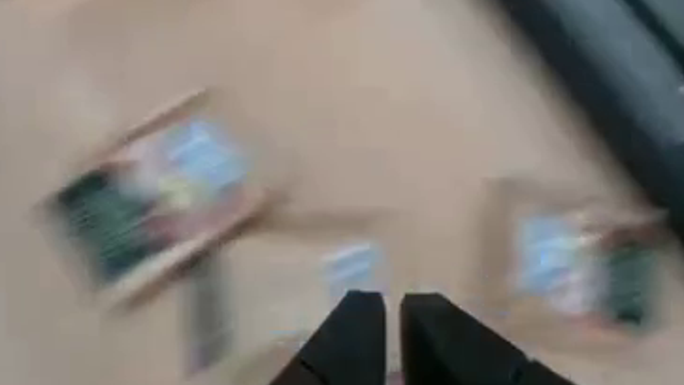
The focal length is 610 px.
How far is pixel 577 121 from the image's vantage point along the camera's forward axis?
0.29 metres

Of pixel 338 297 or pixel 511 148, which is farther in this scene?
pixel 511 148

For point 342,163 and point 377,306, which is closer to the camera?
point 377,306

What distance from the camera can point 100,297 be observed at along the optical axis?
221 millimetres

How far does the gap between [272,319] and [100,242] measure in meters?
0.07

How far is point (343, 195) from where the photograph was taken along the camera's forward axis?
0.26m

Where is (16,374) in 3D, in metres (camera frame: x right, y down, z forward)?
(-0.113, 0.063, 0.206)

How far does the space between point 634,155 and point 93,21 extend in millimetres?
251

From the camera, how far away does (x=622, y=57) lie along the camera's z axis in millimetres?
298

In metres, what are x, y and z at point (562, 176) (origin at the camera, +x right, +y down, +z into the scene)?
(0.101, -0.007, 0.278)

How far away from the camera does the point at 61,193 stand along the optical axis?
9.18 inches

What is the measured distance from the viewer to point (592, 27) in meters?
0.30

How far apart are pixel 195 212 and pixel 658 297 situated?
0.655 ft

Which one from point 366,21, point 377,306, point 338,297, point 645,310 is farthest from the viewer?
point 366,21

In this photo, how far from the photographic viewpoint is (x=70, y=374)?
20.9 cm

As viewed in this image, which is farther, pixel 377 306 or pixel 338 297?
pixel 338 297

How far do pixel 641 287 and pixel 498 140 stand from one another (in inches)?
3.47

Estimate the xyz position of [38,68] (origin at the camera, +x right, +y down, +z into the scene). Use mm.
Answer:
(-129, -52, 255)

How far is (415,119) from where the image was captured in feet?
0.91

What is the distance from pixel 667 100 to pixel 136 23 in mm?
255

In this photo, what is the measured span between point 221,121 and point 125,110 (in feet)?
0.13

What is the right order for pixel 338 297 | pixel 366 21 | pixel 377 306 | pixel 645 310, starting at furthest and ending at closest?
pixel 366 21 > pixel 645 310 > pixel 338 297 > pixel 377 306

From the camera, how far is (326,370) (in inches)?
2.77
